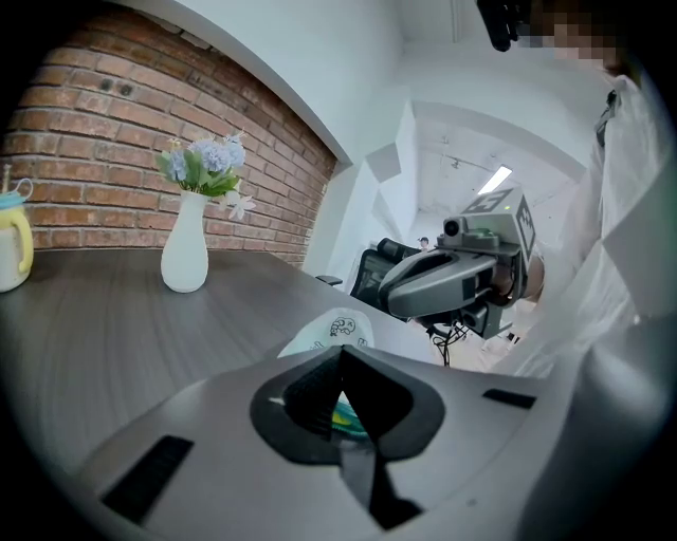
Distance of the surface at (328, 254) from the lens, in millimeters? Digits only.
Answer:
1015
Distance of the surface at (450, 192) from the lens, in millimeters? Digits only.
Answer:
3454
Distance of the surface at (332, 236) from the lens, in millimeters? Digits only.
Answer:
996
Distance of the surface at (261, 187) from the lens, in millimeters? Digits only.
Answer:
616
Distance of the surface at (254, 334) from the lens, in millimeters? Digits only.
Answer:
247
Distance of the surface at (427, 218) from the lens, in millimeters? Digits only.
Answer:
4495
